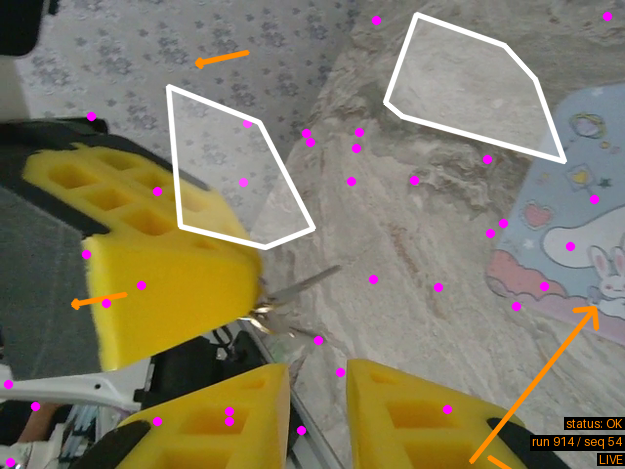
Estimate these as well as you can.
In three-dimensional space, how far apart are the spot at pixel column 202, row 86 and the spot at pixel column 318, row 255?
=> ~36.7 cm
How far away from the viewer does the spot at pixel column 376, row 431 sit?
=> ~6.1 cm
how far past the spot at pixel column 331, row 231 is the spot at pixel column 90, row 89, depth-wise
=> ~7.8 cm
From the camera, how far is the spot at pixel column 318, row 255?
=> ~49.1 cm
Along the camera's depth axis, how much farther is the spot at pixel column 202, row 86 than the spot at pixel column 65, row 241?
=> ~55.8 cm
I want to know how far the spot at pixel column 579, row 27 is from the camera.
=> ~31.5 cm
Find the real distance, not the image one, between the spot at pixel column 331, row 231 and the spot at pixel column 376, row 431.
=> ~43.0 cm
